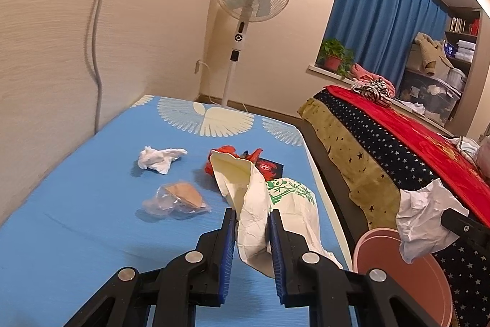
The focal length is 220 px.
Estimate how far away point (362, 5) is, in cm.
175.5
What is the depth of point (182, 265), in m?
0.070
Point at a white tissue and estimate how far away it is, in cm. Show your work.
Location: (154, 159)
Edges: (161, 173), (163, 149)
Apparent span = √((163 - 161)² + (173 - 149)²) = 24 px
True span ≈ 3.9 cm
Distance = focal length · true span / apparent span = 220 · 3.9 / 24 = 35.8 cm
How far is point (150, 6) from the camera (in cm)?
42.1
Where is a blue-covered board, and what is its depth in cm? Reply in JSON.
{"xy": [84, 224], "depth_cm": 20.6}
